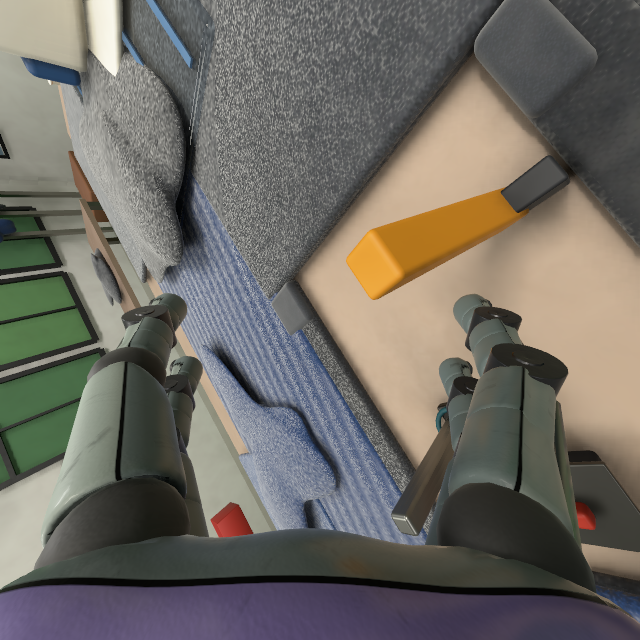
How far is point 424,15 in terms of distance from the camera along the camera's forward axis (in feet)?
0.83

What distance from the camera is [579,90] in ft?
0.69

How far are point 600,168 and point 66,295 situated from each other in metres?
5.15

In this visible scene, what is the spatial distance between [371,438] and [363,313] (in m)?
0.26

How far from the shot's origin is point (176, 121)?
56.9 centimetres

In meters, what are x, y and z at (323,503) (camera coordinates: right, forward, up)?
(0.010, 0.751, -0.539)

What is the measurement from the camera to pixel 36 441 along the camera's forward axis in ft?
9.47

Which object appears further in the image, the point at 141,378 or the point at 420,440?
the point at 420,440

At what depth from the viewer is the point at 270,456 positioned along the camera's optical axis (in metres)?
0.80

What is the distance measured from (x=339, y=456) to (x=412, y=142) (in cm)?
62.9

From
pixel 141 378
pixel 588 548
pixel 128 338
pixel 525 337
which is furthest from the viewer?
pixel 588 548

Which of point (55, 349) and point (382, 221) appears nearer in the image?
point (382, 221)

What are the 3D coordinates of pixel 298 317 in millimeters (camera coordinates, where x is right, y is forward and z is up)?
(-46, 544, 5)

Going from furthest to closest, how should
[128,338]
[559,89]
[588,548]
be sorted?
1. [588,548]
2. [559,89]
3. [128,338]

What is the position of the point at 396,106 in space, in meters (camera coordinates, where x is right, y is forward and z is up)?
(0.088, 0.295, 0.246)

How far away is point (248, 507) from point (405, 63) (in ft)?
15.19

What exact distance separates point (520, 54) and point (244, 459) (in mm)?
1325

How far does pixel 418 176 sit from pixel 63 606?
406 mm

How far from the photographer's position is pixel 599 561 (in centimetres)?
33.3

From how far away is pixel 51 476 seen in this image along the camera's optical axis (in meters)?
2.83

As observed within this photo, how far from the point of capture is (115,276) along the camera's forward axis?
2.71 m

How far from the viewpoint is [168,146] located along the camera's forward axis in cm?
60.8

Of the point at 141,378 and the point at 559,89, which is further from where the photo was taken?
the point at 559,89
